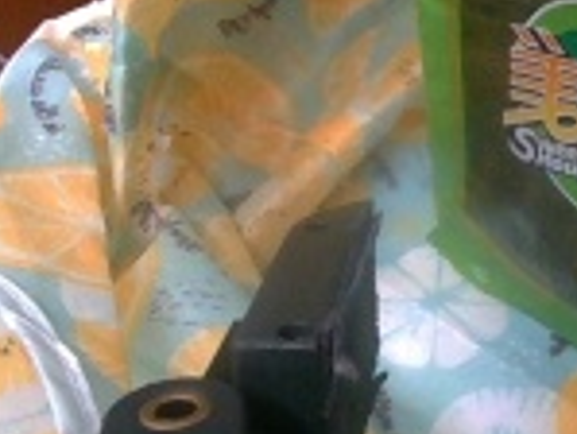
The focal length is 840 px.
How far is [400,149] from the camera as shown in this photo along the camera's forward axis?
10.21 inches

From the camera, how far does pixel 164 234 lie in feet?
0.653

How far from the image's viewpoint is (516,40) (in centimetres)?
16.4

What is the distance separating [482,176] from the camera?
7.84 inches

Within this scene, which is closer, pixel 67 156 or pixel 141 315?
pixel 141 315

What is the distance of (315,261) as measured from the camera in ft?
0.309

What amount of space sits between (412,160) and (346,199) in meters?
0.024

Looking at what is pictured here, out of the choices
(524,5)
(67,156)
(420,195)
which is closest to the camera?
(524,5)

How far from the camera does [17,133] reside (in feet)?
0.670

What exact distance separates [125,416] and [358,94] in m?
0.204

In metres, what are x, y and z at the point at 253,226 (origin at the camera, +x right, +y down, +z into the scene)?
(-0.008, 0.003, 0.239)

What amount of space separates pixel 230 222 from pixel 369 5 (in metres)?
0.099

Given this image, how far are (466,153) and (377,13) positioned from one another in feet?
0.321

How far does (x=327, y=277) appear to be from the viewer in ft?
0.295

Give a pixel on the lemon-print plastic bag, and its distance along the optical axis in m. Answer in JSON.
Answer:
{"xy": [180, 137], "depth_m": 0.252}

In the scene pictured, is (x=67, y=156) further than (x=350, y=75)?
No

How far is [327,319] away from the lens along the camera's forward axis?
8.0 centimetres

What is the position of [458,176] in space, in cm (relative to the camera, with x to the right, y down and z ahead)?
(4.3, -1.0, 20.8)
